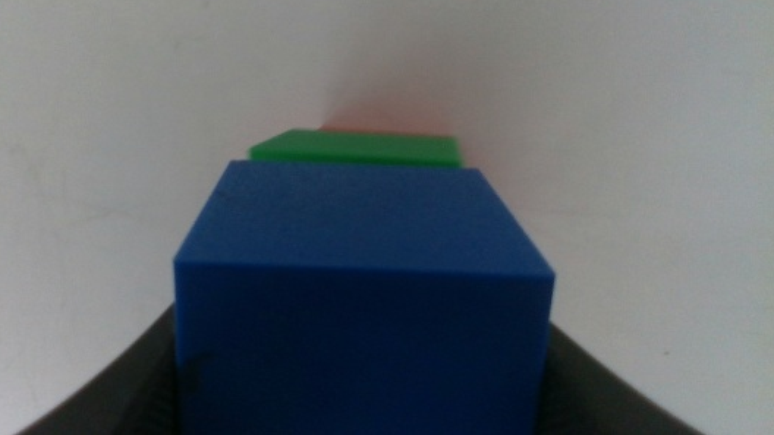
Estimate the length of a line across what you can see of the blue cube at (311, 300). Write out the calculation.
Actual span ≈ 5.2 cm
Edges: (176, 300), (550, 300)
Apparent span = 550 − 176 = 374 px
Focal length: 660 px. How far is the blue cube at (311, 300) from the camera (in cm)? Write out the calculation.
Distance from the camera = focal length × actual span ÷ apparent span = 660 × 5.2 ÷ 374 = 9.2 cm
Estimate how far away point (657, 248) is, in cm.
23.7
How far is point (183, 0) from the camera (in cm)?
25.1
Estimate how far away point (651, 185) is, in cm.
23.5
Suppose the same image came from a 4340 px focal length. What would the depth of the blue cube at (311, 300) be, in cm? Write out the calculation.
Distance from the camera = focal length × actual span ÷ apparent span = 4340 × 5.2 ÷ 374 = 60.3 cm
